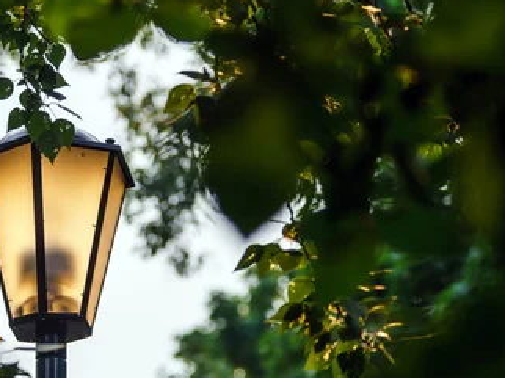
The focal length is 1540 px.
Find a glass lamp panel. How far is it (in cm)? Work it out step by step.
Position in the image: (11, 223)
Opposite edges: (3, 152), (22, 314)
Apparent span = √((22 - 3)² + (314 - 152)²) = 163 px
Real span ≈ 42.2 cm
Distance = focal length × real span / apparent span = 1540 × 42.2 / 163 = 398.7 cm
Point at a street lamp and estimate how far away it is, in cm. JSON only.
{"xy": [52, 251], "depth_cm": 398.7}
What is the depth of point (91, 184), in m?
4.062
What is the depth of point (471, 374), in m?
1.980
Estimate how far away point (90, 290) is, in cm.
401.4
